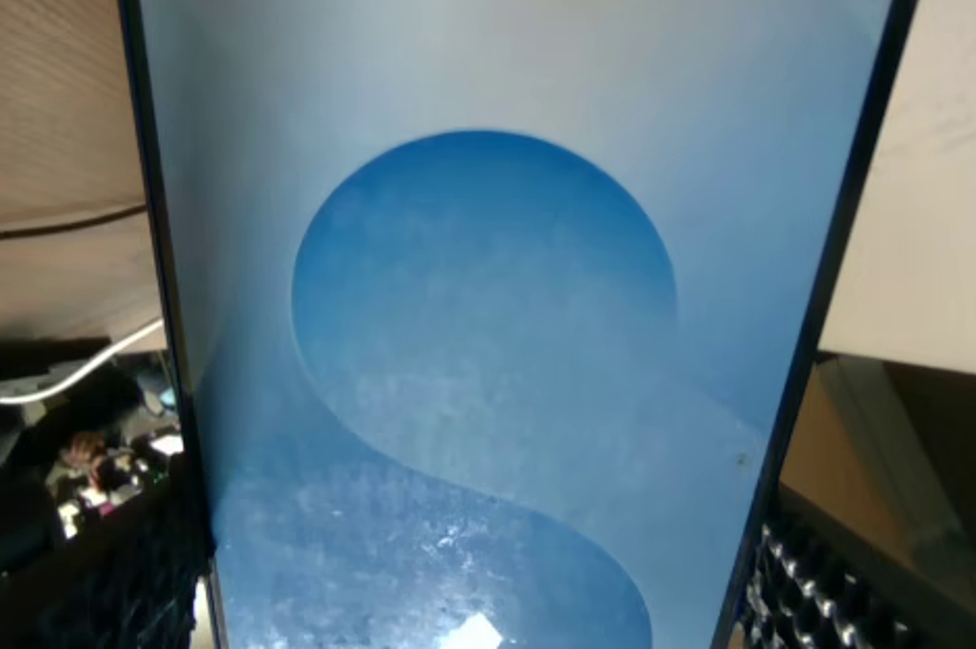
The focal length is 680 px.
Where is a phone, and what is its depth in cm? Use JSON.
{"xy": [508, 109], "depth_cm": 6.8}
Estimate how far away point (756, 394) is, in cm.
7.8
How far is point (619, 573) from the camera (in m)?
0.088
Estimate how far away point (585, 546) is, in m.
0.087
